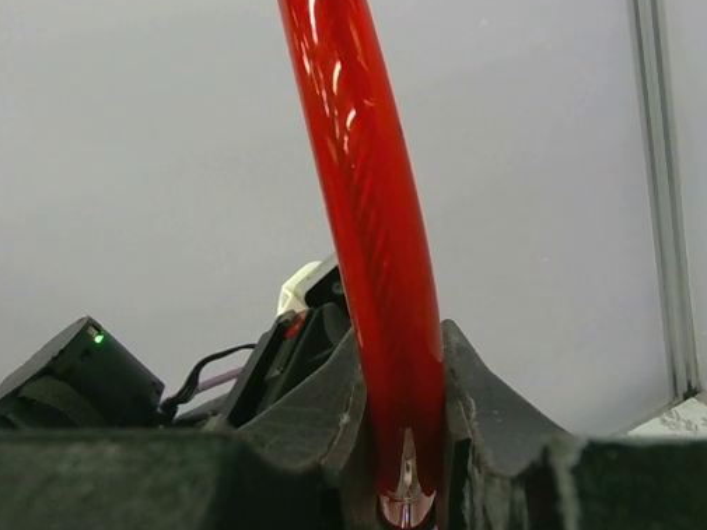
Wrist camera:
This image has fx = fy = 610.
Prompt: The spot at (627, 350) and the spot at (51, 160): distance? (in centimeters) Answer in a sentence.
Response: I'd say 76.4 centimeters.

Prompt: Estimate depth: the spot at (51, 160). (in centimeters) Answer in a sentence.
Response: The depth is 58.3 centimeters.

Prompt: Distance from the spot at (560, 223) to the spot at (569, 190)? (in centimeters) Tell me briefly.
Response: Best guess: 4.3 centimeters.

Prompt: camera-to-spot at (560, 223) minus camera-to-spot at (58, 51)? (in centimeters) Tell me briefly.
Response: 19.9 centimeters more distance.

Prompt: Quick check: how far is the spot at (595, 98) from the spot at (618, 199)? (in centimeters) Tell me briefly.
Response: About 14.0 centimeters.

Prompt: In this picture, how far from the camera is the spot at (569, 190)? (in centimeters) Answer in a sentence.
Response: That's 75.3 centimeters.

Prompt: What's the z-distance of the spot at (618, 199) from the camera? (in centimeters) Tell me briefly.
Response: 77.9 centimeters or so.

